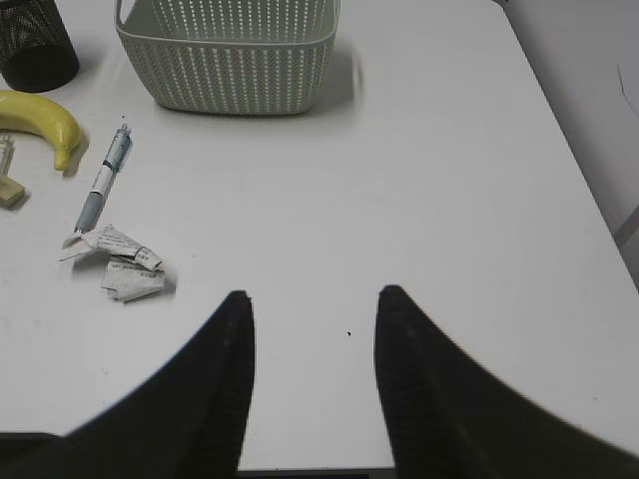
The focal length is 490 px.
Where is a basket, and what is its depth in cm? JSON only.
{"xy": [231, 51], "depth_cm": 43.1}
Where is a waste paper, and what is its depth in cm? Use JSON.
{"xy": [118, 264], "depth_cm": 37.2}
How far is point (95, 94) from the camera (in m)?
0.522
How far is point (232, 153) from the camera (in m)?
0.471
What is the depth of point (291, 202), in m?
0.433
